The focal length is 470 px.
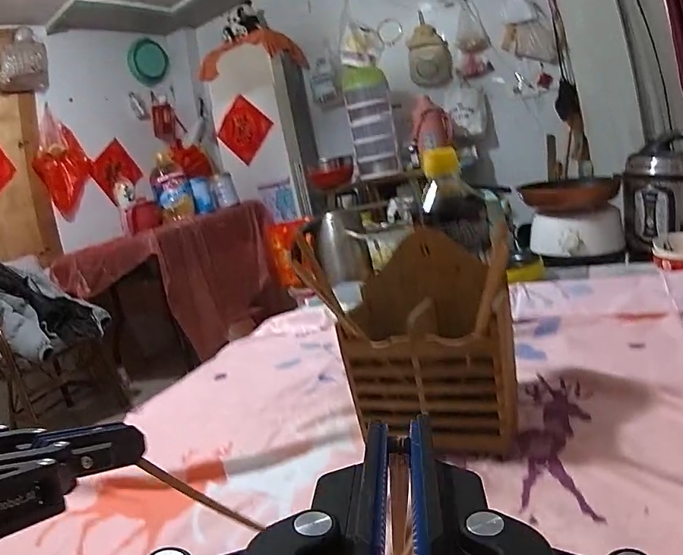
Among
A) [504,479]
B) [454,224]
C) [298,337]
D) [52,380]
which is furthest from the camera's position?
[52,380]

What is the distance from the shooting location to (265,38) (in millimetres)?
2502

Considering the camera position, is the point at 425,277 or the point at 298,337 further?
the point at 298,337

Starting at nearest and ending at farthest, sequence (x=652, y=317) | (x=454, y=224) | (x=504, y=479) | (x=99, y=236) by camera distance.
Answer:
1. (x=504, y=479)
2. (x=454, y=224)
3. (x=652, y=317)
4. (x=99, y=236)

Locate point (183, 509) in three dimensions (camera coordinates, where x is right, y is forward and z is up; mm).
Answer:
(-158, 390, -216)

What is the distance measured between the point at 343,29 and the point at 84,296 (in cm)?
211.1

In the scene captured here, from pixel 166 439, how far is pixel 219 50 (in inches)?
107.89

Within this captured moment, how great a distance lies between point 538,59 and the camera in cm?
217.4

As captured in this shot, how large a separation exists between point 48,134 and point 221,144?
111.3 centimetres

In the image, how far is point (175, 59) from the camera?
3100 mm

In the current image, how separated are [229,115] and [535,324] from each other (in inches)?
101.84

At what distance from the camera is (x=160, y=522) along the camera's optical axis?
0.374m

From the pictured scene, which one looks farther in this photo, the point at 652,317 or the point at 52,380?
the point at 52,380

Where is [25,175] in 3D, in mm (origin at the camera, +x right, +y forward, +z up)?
(-1782, 2137, 597)

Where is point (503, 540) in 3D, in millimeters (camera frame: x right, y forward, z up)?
(27, 68, -45)

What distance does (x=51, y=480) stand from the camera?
0.126 meters

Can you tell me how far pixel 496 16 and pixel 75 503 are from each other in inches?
106.82

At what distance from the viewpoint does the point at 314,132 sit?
289.3 centimetres

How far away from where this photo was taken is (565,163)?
225.5 centimetres

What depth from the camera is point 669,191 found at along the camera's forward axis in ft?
2.560

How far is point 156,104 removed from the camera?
3.005 m

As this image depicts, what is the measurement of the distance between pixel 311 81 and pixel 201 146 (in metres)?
0.943

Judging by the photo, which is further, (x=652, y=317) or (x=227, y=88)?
(x=227, y=88)
